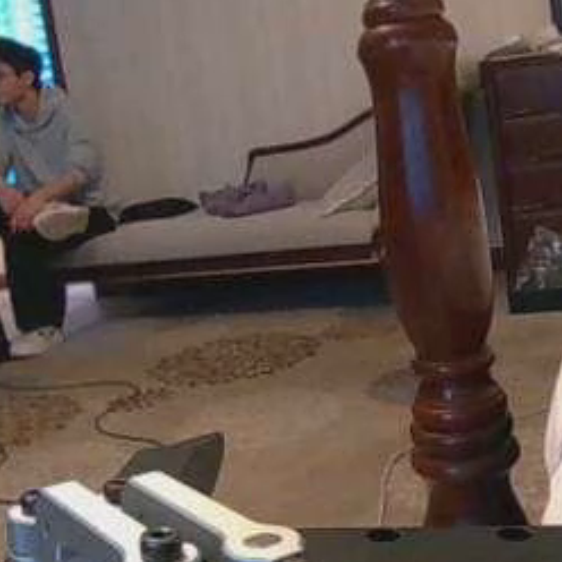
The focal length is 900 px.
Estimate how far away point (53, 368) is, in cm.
302.4
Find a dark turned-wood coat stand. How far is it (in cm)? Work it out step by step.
Position in the image: (436, 243)
Edges: (373, 112), (456, 101)
Size in the image = sqrt((456 - 373)^2 + (112 - 101)^2) = 84 px
Physical size ≈ 7.3 cm
Depth = focal length * physical size / size in the image = 900 * 7.3 / 84 = 78.2 cm
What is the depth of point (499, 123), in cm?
317.9
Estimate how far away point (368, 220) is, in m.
3.162
